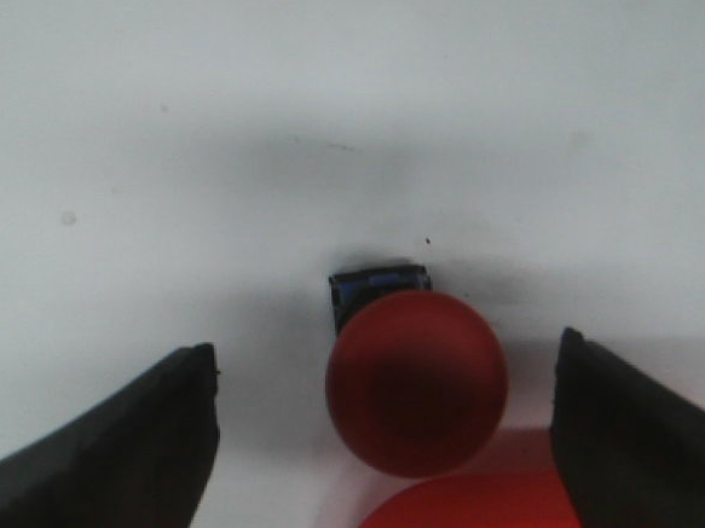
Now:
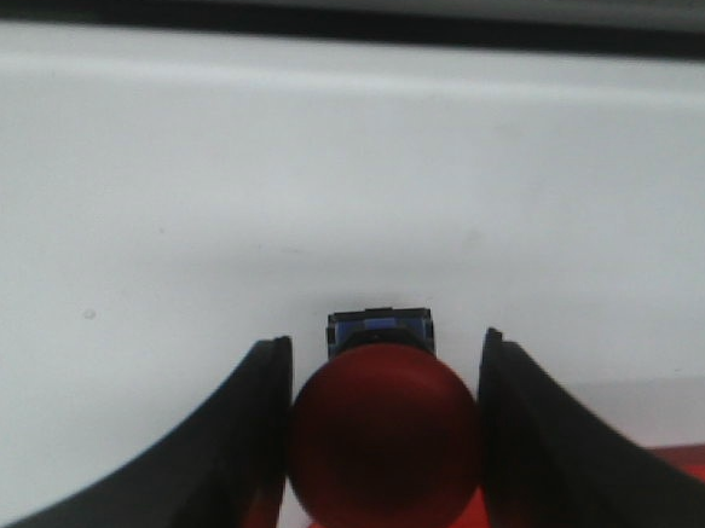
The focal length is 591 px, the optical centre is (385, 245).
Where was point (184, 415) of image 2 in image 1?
hidden
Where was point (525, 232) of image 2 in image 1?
[659, 136]
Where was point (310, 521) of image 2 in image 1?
[366, 484]
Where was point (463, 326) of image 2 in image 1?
[569, 255]
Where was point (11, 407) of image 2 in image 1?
out of view
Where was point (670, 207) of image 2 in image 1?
out of view
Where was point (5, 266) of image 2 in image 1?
out of view
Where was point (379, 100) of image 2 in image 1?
out of view
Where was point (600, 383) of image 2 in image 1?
out of view
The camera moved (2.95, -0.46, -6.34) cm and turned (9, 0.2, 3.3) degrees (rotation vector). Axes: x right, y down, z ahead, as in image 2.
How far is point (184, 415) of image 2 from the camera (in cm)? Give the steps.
Match in image 1: hidden, so can't triangulate
Estimated depth ~ 24.7 cm
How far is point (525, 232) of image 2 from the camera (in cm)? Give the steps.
Match in image 1: (659, 136)
Lens distortion: small
Corrected for the turn = (659, 136) rotated by (-9, -0.2, -3.3) degrees = (648, 215)
Shift in x = 648 - 525 = 123 px
Pixels from centre = 648 - 385 = 263 px
Depth = (focal length * move right - pixels from centre * move ahead) / shift = (591 * 2.95 - 263 * (-6.34)) / 123 = (1743.45 - (-1667.42)) / 123 = 3410.87 / 123 = 27.7 cm
